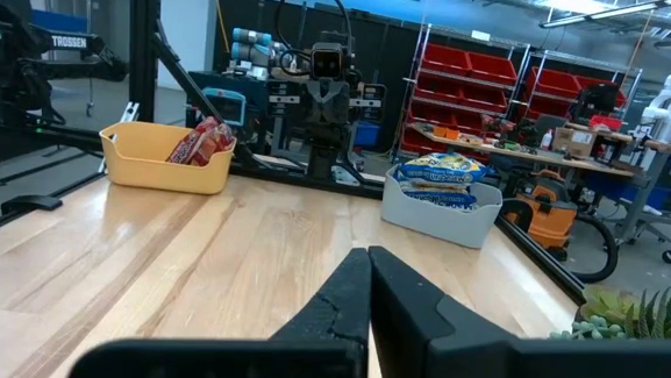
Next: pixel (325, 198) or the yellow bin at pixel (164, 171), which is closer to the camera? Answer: The yellow bin at pixel (164, 171)
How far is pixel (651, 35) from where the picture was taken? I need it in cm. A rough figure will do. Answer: About 449 cm
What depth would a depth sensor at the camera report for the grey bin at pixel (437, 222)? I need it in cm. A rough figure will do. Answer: About 61 cm
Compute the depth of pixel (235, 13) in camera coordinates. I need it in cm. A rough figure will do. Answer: About 367 cm
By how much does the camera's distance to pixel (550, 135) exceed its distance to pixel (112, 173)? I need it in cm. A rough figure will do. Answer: About 278 cm
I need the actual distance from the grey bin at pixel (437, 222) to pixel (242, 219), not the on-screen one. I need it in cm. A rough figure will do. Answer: About 31 cm
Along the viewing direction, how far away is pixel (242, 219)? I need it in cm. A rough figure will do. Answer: About 56 cm
